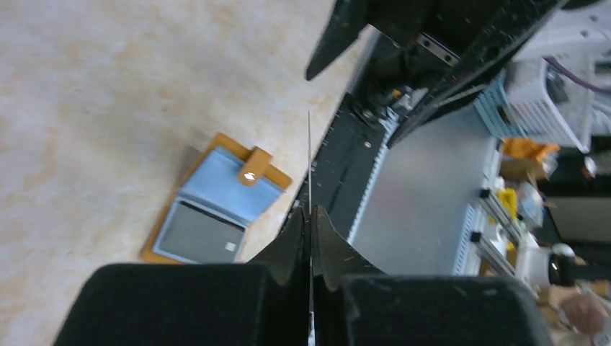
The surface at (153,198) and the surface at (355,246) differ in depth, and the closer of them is the surface at (153,198).
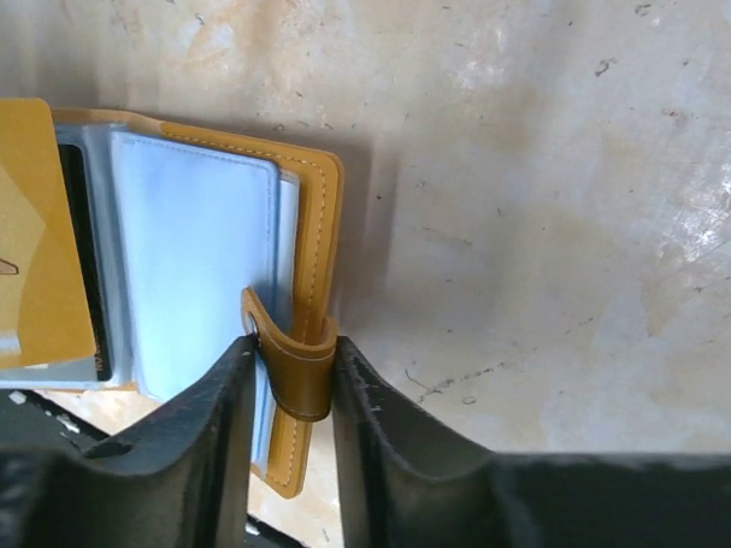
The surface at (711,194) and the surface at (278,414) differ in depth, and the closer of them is the surface at (711,194).
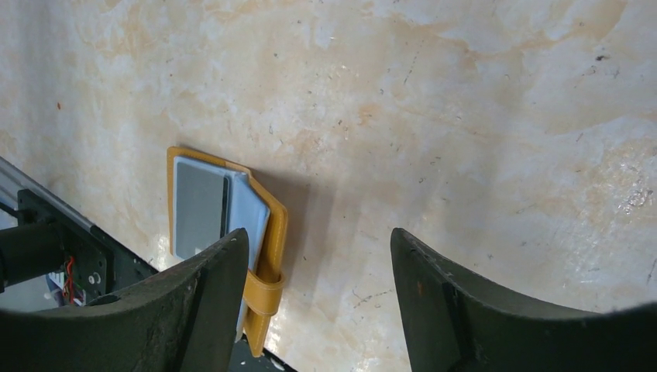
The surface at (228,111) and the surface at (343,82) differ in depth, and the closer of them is the surface at (343,82).
